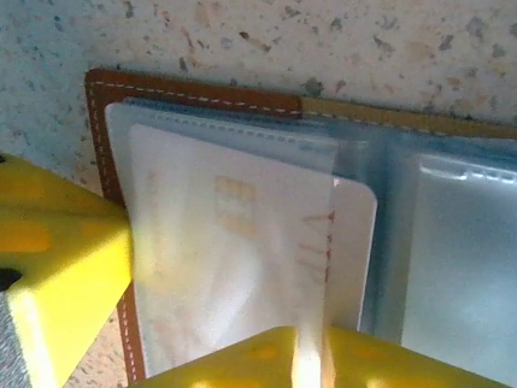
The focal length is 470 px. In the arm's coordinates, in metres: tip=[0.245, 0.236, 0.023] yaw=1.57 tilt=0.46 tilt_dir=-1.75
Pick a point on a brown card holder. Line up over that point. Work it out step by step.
Brown card holder: pixel (107, 86)
Spot straight below the gripper: (312, 348)
Gap right in the image ≈ -0.060 m
Gap up in the image ≈ 0.045 m
Image right, in the arm's axes = (cos(yaw), sin(yaw)) = (cos(1.57), sin(1.57)) = (0.001, 1.000)
Image up, in the arm's axes = (-sin(yaw), cos(yaw)) = (-1.000, 0.001)
Move = gap right × image right + gap up × image up = -0.060 × (0.001, 1.000) + 0.045 × (-1.000, 0.001) = (-0.045, -0.060) m
Target = tip + move = (0.245, 0.236) + (-0.045, -0.060) = (0.200, 0.176) m
Distance to move = √((-0.045)² + (-0.060)²) = 0.075 m
Lined up before the move (within 0.02 m)? 0.075 ≥ 0.02, so no
